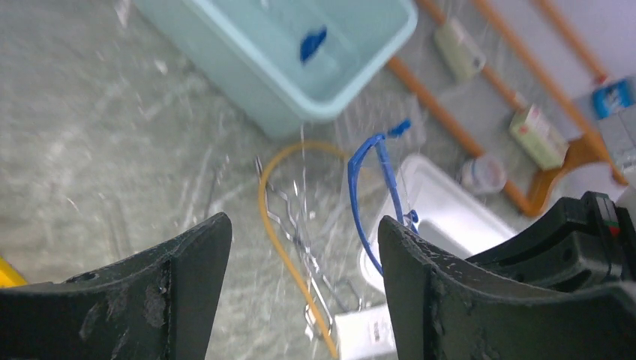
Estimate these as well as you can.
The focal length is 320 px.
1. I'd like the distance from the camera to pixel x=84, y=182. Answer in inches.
13.0 in
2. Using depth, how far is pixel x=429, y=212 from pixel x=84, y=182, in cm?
44.1 cm
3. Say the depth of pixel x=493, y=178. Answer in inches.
20.0 in
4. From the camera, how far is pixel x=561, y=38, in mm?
492 mm
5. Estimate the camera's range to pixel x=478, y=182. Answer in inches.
19.8 in
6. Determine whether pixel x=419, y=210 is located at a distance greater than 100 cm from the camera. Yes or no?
no
